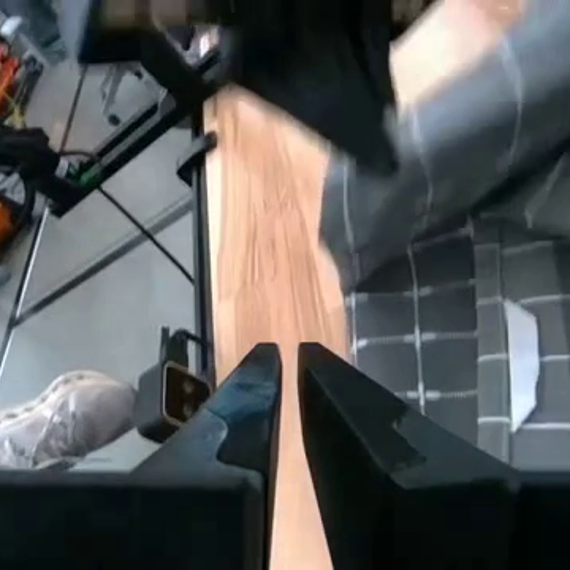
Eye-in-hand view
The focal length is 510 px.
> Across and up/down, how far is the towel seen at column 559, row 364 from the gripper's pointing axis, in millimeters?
The gripper should go 132 millimeters right and 59 millimeters down.
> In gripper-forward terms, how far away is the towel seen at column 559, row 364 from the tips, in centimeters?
10 centimeters along the approach axis.
